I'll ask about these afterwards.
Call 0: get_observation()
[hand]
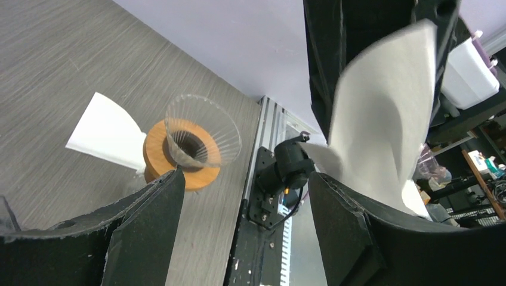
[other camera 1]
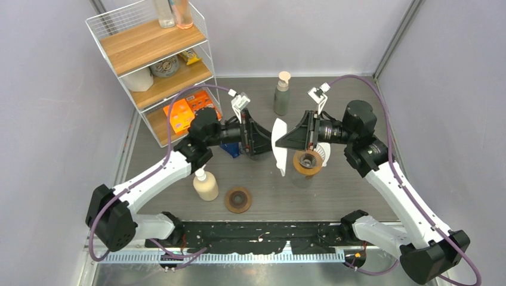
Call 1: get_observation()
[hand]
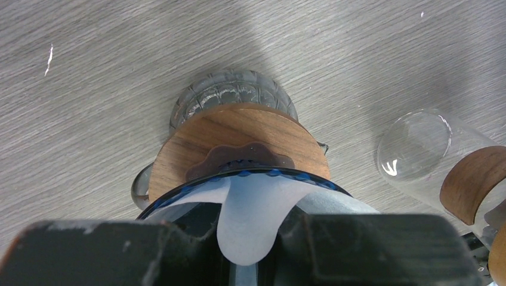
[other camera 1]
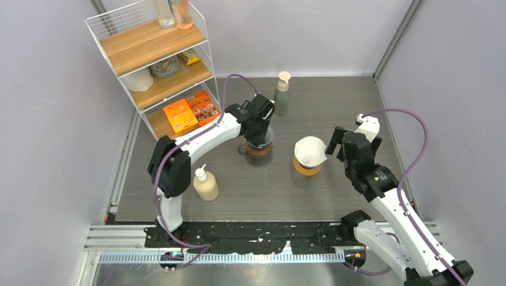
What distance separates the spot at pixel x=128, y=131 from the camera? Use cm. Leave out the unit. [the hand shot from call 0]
45.4
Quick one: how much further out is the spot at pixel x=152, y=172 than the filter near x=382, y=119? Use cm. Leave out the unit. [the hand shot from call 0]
17.5
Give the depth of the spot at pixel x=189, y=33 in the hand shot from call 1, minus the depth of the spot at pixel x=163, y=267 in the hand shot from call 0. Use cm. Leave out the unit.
9.3
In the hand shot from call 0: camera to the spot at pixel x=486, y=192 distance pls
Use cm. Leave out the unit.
217.8
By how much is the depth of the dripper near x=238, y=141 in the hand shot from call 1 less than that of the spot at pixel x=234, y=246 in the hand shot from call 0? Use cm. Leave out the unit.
32.5
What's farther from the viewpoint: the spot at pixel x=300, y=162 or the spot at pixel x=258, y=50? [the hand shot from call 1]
spot at pixel x=258, y=50
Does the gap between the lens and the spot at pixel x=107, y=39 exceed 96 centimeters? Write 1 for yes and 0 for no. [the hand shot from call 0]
0
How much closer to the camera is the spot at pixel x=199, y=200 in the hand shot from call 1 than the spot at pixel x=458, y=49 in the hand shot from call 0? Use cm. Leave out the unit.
18.8
